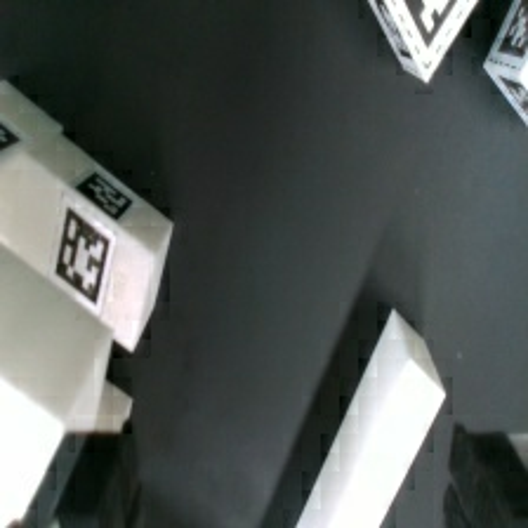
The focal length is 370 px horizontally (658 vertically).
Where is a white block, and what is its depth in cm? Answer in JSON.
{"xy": [399, 392], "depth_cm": 17.7}
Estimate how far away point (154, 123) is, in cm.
18.8
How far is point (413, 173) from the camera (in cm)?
18.6
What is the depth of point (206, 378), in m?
0.215
